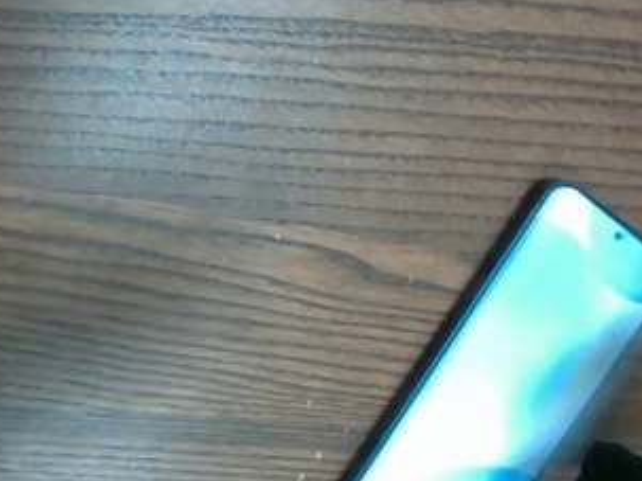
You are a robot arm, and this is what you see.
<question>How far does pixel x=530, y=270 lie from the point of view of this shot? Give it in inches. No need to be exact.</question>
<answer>11</answer>
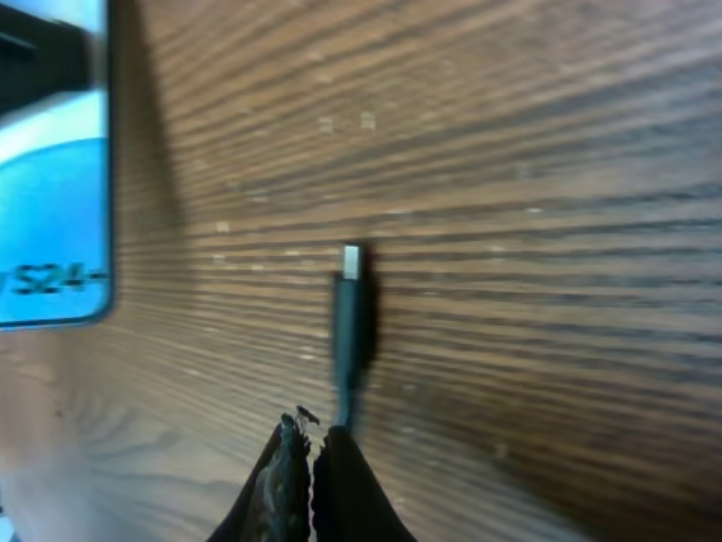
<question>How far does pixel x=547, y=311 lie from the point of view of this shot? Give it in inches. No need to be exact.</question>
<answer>3</answer>
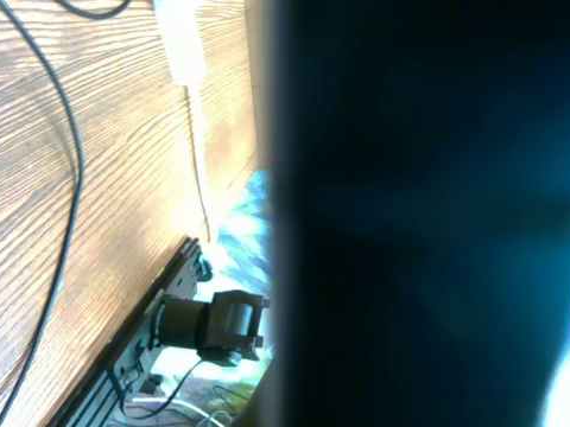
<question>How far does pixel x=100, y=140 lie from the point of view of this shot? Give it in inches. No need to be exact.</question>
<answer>17</answer>
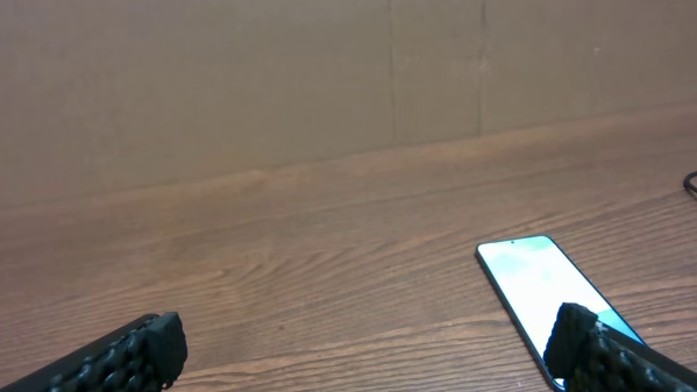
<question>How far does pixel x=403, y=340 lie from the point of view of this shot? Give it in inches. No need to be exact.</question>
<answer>12</answer>
